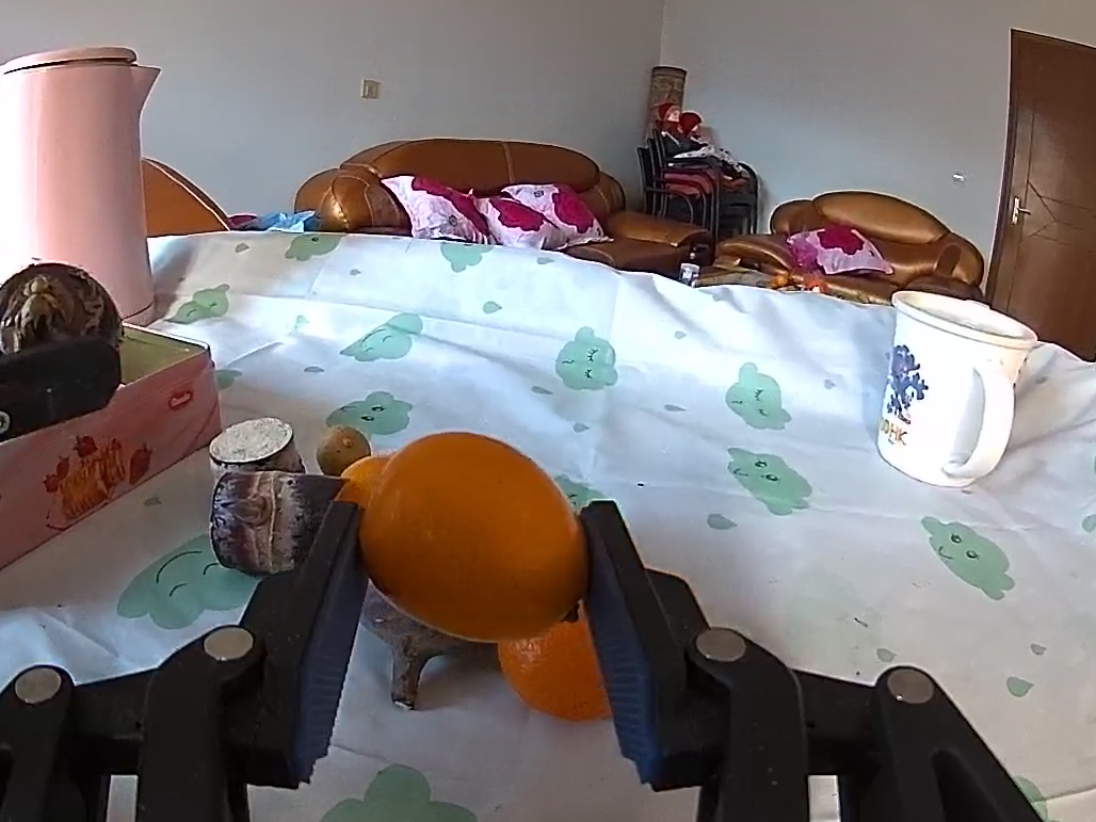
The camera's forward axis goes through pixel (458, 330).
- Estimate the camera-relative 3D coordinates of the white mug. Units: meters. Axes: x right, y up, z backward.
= [0.264, -0.010, -0.284]
